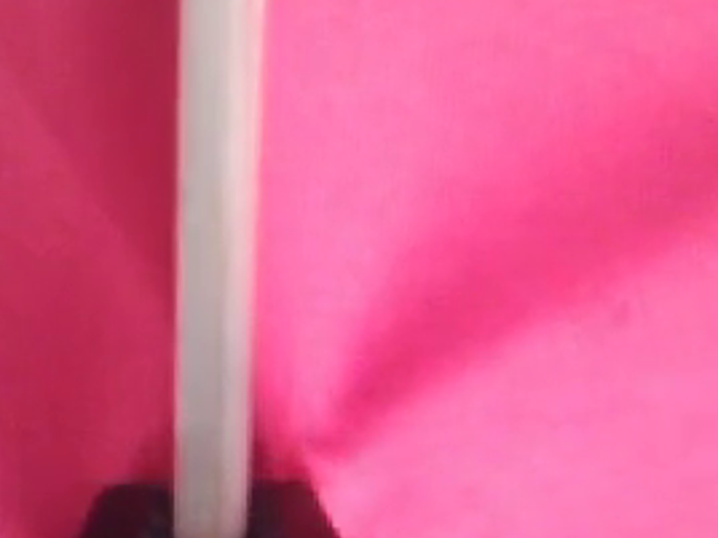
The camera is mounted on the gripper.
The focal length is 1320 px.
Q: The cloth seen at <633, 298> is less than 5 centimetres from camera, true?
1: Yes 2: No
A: 2
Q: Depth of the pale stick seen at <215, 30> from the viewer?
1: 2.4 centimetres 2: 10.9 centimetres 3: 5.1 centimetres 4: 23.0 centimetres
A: 2
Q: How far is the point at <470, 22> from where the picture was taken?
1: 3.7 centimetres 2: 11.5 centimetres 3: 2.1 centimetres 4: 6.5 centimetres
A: 2
